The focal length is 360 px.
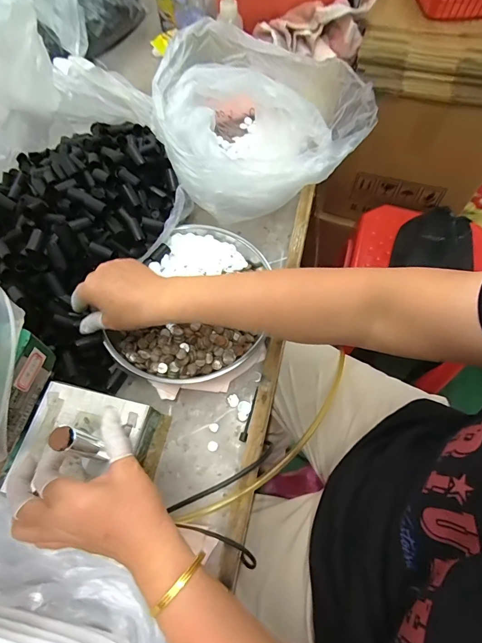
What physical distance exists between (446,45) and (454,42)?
0.47 inches

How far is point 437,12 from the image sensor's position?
2.116 feet

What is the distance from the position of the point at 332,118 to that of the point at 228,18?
31.1 centimetres

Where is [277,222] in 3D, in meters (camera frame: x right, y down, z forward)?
(0.056, -0.149, 0.563)

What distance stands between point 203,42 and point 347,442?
58.4 cm

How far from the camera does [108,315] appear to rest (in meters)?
0.373

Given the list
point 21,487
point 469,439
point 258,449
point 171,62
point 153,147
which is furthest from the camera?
point 153,147

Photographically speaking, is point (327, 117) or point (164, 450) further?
point (327, 117)

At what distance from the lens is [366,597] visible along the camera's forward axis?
0.976ft

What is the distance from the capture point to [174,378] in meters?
0.426

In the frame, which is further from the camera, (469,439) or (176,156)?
(176,156)

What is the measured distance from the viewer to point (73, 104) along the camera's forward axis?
42.5 cm

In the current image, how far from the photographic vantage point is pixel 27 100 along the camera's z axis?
375mm

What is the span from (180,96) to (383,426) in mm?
493

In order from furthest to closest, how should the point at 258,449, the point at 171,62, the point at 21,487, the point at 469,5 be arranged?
the point at 469,5 → the point at 171,62 → the point at 258,449 → the point at 21,487

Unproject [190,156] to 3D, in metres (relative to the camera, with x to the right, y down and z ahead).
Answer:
(-0.063, -0.204, 0.466)

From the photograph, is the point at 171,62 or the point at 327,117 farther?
the point at 327,117

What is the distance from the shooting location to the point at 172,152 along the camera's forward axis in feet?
1.562

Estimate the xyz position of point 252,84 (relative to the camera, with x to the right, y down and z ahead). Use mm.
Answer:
(16, -325, 522)

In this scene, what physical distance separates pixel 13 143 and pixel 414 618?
0.585 meters

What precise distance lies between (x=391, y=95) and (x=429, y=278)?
1.738 ft

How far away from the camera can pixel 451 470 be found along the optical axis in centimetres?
24.7

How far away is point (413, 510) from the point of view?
26.4 centimetres
